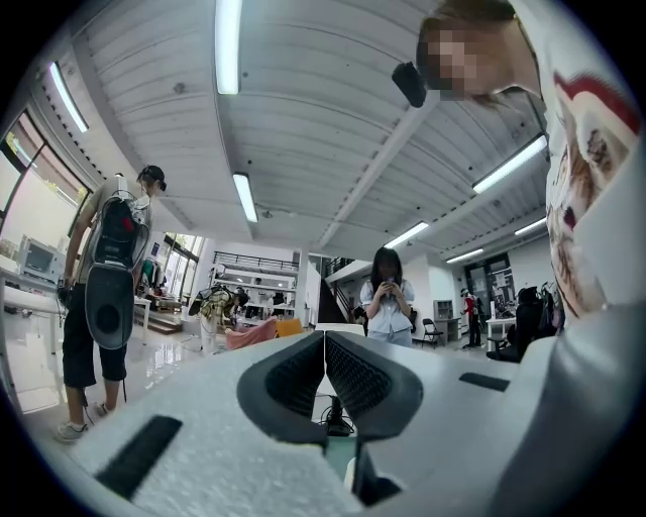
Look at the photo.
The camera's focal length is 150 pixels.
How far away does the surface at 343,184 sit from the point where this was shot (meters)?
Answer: Looks like 2.283 m.
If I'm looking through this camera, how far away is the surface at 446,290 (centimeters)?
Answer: Around 418.7 cm.
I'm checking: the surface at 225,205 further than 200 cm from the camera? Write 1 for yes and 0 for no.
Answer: 1
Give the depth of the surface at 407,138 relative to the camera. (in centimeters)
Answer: It's about 126.1 cm away.
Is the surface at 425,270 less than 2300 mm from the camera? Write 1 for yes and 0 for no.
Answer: 0
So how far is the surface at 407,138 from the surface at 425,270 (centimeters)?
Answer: Somewhere around 421.1 cm.
